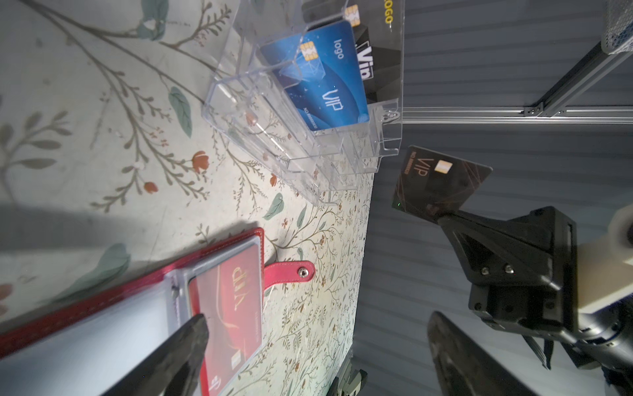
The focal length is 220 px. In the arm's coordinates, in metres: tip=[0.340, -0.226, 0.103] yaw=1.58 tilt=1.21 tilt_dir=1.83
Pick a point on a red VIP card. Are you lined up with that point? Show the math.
Red VIP card: at (236, 301)
Where the gripper would land if it went straight down: (194, 285)
Gap right in the picture: about 0.028 m
Gap up in the picture: about -0.027 m
Picture right, in the arm's axes = (cos(yaw), sin(yaw)) = (cos(1.58), sin(1.58)) = (-0.009, 1.000)
Picture up, in the arm's axes = (-sin(yaw), cos(yaw)) = (-1.000, -0.009)
Move = gap right * picture right + gap up * picture up = 0.028 * (-0.009, 1.000) + (-0.027) * (-1.000, -0.009) = (0.027, 0.028) m
New position = tip + move = (0.340, -0.226) + (0.027, 0.028) = (0.367, -0.198) m
Distance to move = sqrt(0.027^2 + 0.028^2) = 0.039 m
Lined up (within 0.02 m)? 0.039 >= 0.02, so no
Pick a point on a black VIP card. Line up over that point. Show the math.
Black VIP card: at (441, 184)
Where the gripper would land if it went straight down: (194, 285)
Gap right in the picture: about 0.123 m
Gap up in the picture: about 0.040 m
Picture right, in the arm's axes = (cos(yaw), sin(yaw)) = (cos(1.58), sin(1.58)) = (-0.009, 1.000)
Picture up, in the arm's axes = (-sin(yaw), cos(yaw)) = (-1.000, -0.009)
Move = gap right * picture right + gap up * picture up = 0.123 * (-0.009, 1.000) + 0.040 * (-1.000, -0.009) = (-0.041, 0.123) m
New position = tip + move = (0.340, -0.226) + (-0.041, 0.123) = (0.299, -0.103) m
Distance to move = sqrt((-0.041)^2 + 0.123^2) = 0.130 m
Already lined up (within 0.02 m)? 0.130 >= 0.02, so no
